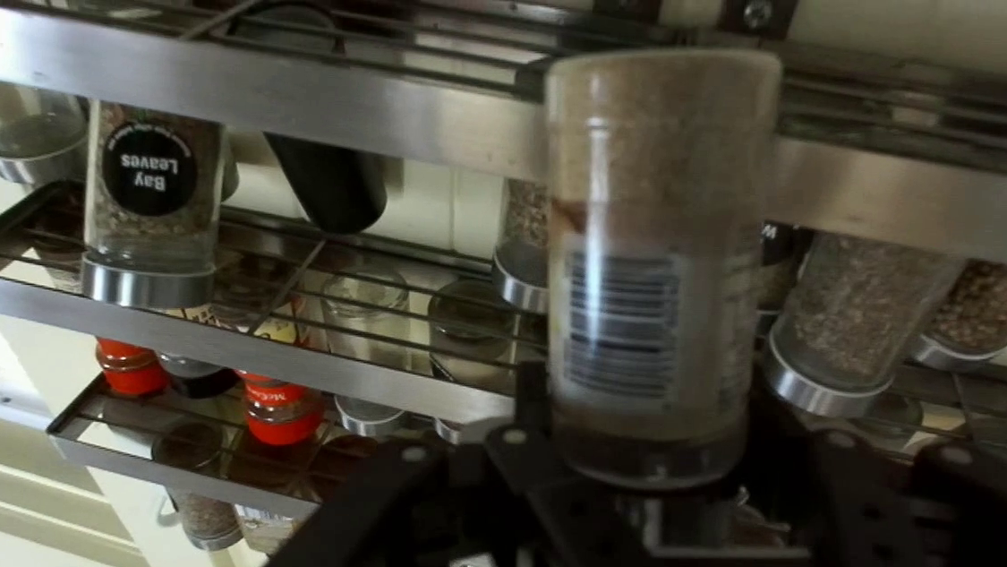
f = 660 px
[request] Exceeds 2 centimetres in width: the jar? (Y/N)
[reply] Y.
[request] Determine the length of the jar. [centimetres] Just the number.
[reply] 8.0
[request] Camera distance of the jar? [centimetres] Just the number.
[reply] 11.5
